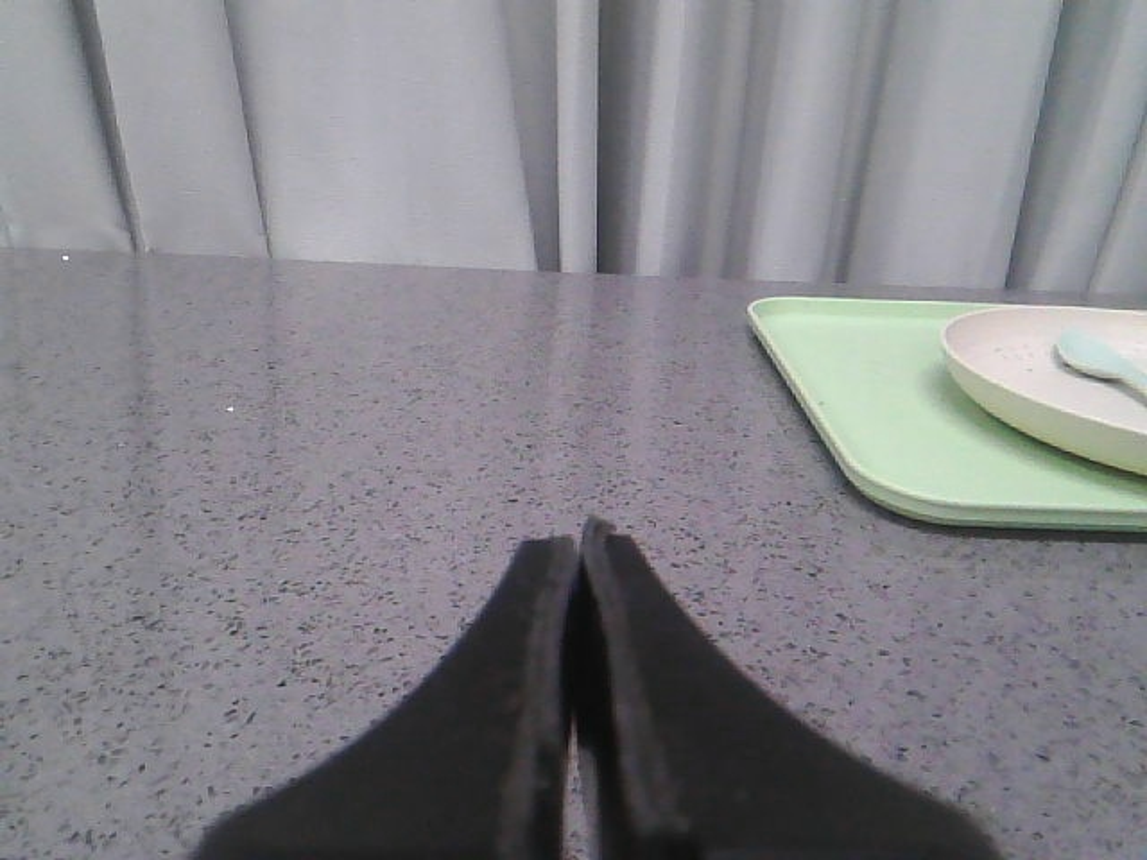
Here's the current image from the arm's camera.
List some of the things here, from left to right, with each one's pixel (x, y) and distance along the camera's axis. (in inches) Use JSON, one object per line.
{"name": "green cutting board", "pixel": [871, 377], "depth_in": 18.1}
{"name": "white plate", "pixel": [1002, 357], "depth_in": 18.6}
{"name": "light blue utensil", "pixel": [1079, 350], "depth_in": 18.5}

